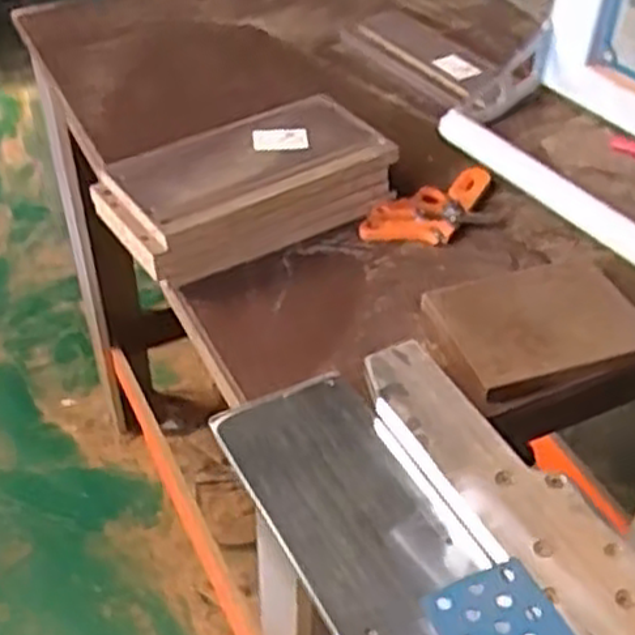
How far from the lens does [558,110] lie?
1224mm

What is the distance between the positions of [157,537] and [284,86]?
2.896ft

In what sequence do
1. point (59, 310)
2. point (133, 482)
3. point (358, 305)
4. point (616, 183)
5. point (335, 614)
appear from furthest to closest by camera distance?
point (59, 310)
point (133, 482)
point (616, 183)
point (358, 305)
point (335, 614)

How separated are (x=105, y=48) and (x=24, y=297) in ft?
3.258

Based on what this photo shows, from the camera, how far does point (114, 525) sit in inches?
67.05

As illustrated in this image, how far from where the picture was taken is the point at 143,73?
125.2 cm

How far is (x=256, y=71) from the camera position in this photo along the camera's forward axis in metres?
1.254

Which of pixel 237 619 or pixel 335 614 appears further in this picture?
pixel 237 619

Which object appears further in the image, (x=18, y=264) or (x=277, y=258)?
(x=18, y=264)

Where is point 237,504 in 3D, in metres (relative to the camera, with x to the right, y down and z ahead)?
(-0.157, 0.365, 1.744)

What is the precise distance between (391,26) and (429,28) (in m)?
0.059

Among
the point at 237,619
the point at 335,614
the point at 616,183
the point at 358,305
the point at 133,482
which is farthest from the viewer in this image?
the point at 133,482

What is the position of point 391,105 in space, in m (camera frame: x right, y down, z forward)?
(0.099, -0.287, 1.258)

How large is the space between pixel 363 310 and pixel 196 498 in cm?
93.6

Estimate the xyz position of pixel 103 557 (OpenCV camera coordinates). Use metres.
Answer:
(-0.402, 0.450, 1.670)

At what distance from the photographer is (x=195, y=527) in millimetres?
1664

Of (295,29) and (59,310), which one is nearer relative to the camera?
(295,29)

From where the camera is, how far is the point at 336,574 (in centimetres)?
69.2

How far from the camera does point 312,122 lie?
3.477 ft

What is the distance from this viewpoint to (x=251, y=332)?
36.10 inches

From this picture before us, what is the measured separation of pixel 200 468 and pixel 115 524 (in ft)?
0.667

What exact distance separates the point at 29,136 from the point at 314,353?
6.172ft

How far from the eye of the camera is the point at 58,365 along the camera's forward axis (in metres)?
1.977
